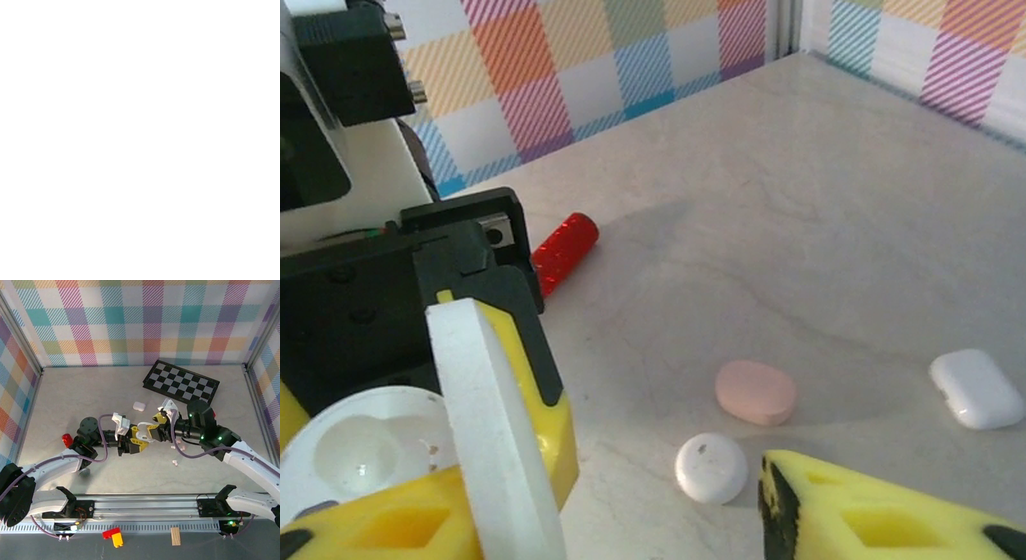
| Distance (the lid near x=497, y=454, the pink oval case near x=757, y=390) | 32.5 centimetres. |
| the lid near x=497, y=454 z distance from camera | 6.9 centimetres. |
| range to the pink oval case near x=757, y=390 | 37.4 centimetres. |
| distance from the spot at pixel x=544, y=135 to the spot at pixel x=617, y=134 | 11.6 centimetres. |
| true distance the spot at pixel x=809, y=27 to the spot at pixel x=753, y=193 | 38.2 centimetres. |
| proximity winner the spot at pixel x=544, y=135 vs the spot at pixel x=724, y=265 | The spot at pixel x=724, y=265. |
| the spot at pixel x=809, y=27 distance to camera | 78.1 centimetres. |
